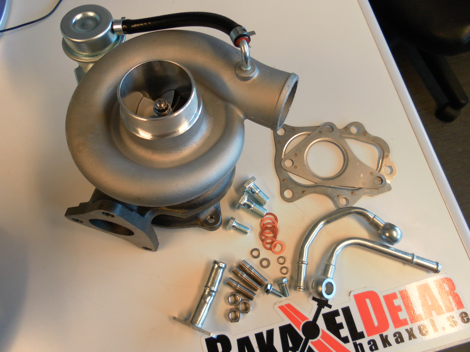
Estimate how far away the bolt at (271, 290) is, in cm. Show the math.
Endpoints: (266, 284), (281, 297)
True size ≈ 2.3 cm
Size in pixels = √((281 − 266)² + (297 − 284)²) = 20 px
Focal length ≈ 380 px
Distance from the camera = focal length × true size / size in pixels = 380 × 2.3 / 20 = 43.7 cm
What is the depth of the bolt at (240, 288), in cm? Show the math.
Endpoints: (227, 280), (254, 297)
True size ≈ 3.6 cm
Size in pixels = √((254 − 227)² + (297 − 280)²) = 32 px
Distance from the camera = focal length × true size / size in pixels = 380 × 3.6 / 32 = 42.8 cm
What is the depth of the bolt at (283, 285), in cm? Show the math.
Endpoints: (280, 277), (287, 296)
True size ≈ 2.3 cm
Size in pixels = √((287 − 280)² + (296 − 277)²) = 20 px
Distance from the camera = focal length × true size / size in pixels = 380 × 2.3 / 20 = 43.7 cm
